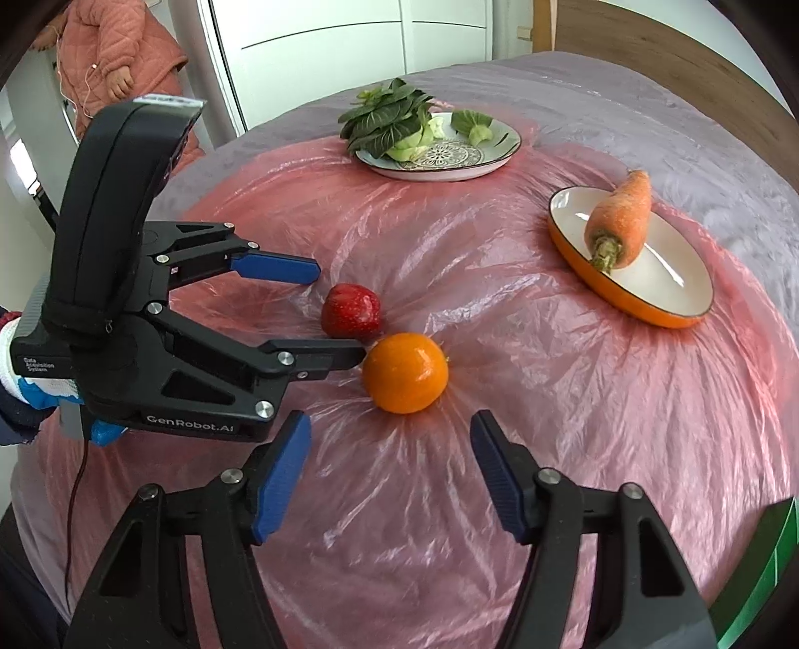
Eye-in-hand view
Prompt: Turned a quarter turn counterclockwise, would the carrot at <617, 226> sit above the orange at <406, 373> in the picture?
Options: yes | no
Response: yes

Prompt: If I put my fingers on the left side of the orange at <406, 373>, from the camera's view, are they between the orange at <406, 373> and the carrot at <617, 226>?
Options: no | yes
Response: no

